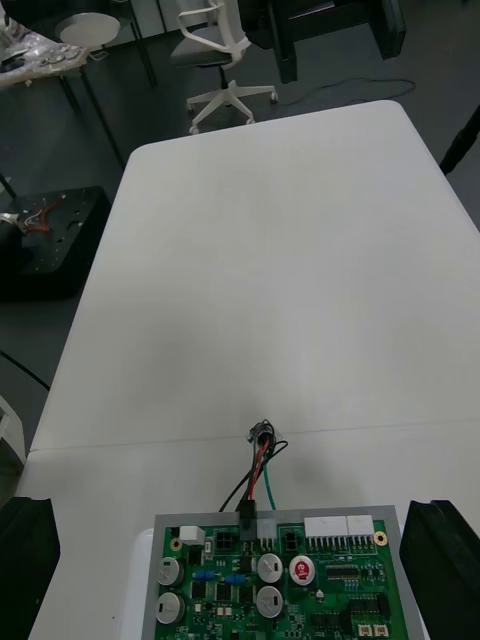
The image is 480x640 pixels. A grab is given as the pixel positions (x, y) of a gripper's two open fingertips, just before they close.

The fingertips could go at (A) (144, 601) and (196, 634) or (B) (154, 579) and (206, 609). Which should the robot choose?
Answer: A

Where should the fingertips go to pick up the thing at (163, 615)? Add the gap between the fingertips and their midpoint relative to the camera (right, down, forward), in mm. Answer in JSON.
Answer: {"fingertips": [[148, 608], [199, 607]], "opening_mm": 39, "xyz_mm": [-44, 209, 283]}

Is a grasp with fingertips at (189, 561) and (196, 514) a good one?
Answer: Yes

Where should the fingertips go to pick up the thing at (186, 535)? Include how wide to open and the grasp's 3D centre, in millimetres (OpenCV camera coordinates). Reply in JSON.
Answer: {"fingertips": [[176, 529], [214, 546]], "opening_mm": 34, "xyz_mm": [-31, 170, 306]}

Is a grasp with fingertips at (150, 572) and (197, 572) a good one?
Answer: Yes

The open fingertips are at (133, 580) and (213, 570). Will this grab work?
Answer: Yes

